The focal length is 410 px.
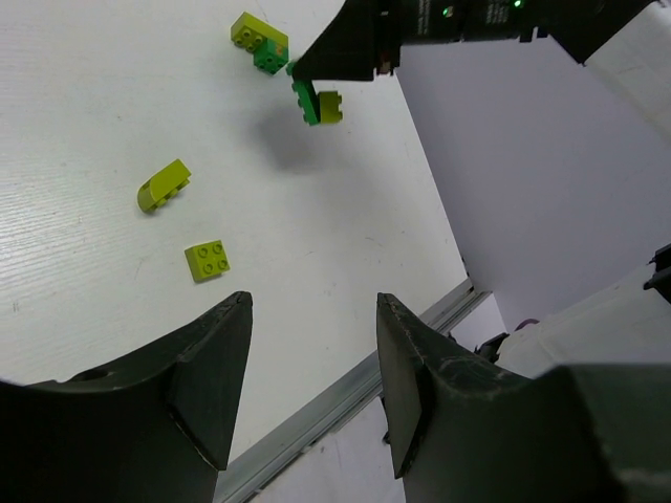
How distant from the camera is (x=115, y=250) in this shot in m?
0.356

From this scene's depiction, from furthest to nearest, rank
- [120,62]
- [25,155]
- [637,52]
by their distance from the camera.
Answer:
[120,62], [25,155], [637,52]

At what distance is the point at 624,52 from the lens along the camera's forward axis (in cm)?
30.0

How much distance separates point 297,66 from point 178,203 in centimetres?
17.5

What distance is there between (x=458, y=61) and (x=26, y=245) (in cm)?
70.2

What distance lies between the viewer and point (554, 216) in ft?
2.283

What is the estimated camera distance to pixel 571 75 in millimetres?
623

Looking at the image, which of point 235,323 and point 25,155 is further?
point 25,155

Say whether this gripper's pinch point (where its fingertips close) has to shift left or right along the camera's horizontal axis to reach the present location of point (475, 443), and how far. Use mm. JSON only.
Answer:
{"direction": "right", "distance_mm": 25}

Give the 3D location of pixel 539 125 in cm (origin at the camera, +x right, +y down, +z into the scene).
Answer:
(34.8, -21.4, 67.0)

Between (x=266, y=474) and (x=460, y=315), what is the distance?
439mm

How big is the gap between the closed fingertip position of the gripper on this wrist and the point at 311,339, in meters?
0.346

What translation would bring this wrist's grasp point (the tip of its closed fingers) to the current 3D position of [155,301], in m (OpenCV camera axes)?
(-0.150, 0.025, 0.222)

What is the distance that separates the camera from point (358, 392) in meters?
0.518

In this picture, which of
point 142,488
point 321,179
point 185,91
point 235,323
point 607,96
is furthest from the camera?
point 607,96

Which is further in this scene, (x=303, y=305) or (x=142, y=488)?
(x=303, y=305)

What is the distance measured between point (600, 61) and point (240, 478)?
472mm

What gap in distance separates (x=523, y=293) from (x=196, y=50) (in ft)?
2.209

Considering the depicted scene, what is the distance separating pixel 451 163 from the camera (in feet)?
2.567

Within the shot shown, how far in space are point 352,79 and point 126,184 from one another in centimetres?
23.1

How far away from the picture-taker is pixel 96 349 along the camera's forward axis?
13.07 inches

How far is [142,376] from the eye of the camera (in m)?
0.074

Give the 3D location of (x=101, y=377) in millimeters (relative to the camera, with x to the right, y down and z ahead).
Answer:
(-41, 22, 73)

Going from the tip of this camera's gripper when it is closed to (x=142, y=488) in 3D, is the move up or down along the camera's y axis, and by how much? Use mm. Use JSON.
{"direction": "down", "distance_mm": 24}

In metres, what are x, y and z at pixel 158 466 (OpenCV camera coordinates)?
(-0.030, 0.037, 0.072)

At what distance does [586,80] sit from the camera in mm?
613

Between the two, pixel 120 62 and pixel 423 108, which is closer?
pixel 120 62
